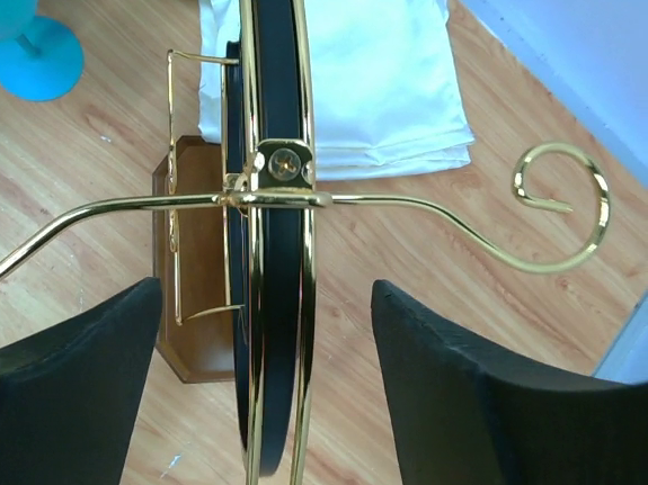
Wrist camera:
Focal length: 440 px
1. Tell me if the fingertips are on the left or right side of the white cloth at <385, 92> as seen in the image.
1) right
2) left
2
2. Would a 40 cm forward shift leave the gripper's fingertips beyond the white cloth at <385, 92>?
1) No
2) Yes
2
